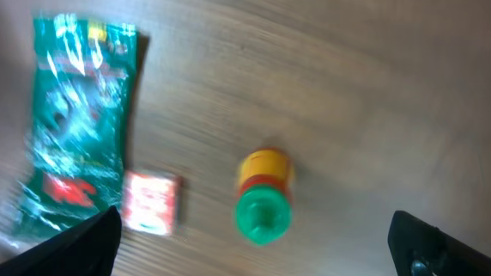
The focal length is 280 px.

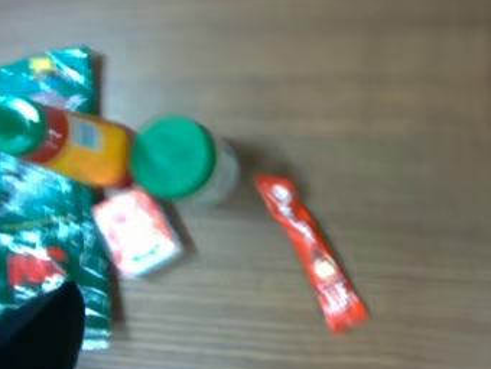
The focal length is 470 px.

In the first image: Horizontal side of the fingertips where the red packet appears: left
